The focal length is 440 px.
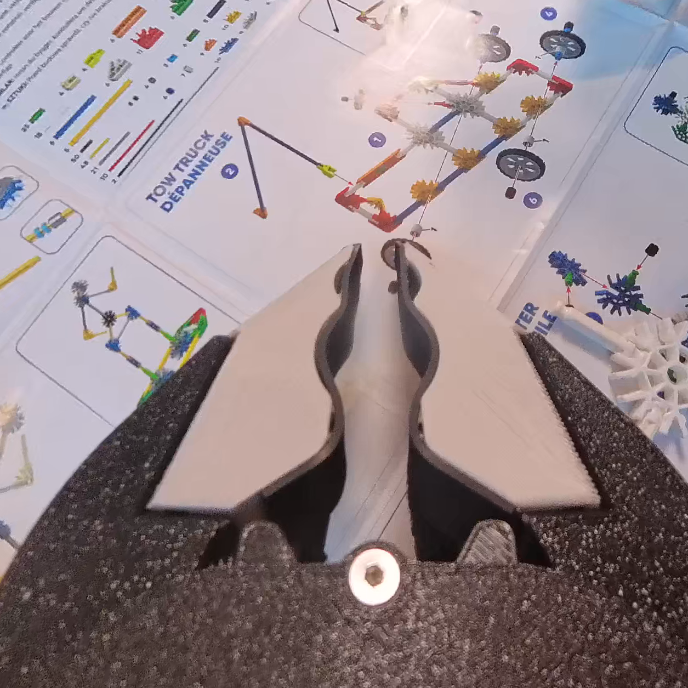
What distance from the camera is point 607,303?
14.7cm

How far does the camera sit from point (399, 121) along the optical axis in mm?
166

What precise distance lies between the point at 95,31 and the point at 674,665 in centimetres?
26.3

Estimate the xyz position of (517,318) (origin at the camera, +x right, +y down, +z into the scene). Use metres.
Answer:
(0.062, -0.010, 0.150)

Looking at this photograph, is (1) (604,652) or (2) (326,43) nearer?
(1) (604,652)

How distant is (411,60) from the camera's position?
16.9 centimetres

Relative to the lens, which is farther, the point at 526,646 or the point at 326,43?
the point at 326,43

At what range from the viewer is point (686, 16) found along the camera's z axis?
15.6cm

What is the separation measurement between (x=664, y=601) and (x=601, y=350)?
109 mm

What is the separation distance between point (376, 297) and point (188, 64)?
131 millimetres

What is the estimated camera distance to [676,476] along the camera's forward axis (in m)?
0.07

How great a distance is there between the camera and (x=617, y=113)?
0.507 ft

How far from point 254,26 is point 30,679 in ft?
0.70

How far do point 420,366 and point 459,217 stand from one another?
0.250 ft

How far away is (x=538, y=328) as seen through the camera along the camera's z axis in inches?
5.86

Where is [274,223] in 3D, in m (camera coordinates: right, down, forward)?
(-0.025, -0.047, 0.167)

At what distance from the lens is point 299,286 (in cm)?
11.4

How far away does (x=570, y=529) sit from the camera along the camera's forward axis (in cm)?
6.2

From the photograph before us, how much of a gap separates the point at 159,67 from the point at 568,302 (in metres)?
0.19

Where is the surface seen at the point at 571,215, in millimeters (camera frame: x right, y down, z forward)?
(85, -49, 152)
